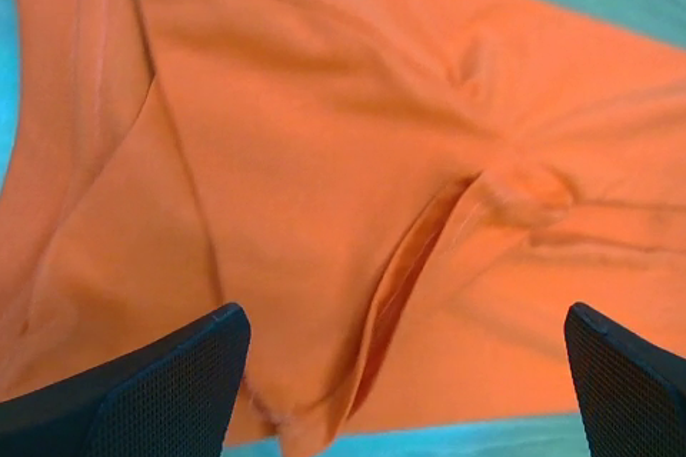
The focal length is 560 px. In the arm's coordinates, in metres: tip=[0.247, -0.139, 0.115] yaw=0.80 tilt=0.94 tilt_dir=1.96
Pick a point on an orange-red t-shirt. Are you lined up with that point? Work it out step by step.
Orange-red t-shirt: at (322, 140)
Spot straight below the gripper: (297, 284)
Offset right in the picture ≈ 0.011 m
Offset up in the picture ≈ 0.061 m
Picture right, in the arm's axes = (cos(yaw), sin(yaw)) = (cos(0.80), sin(0.80)) = (0.697, 0.717)
Picture up, in the arm's axes = (-sin(yaw), cos(yaw)) = (-0.717, 0.697)
Move = offset right × picture right + offset up × picture up = 0.011 × (0.697, 0.717) + 0.061 × (-0.717, 0.697) = (-0.036, 0.050) m
Goal = tip + move = (0.247, -0.139) + (-0.036, 0.050) = (0.211, -0.089) m
Length of the move = √((-0.036)² + 0.050²) = 0.062 m
Lined up (within 0.02 m)? 0.062 ≥ 0.02, so no
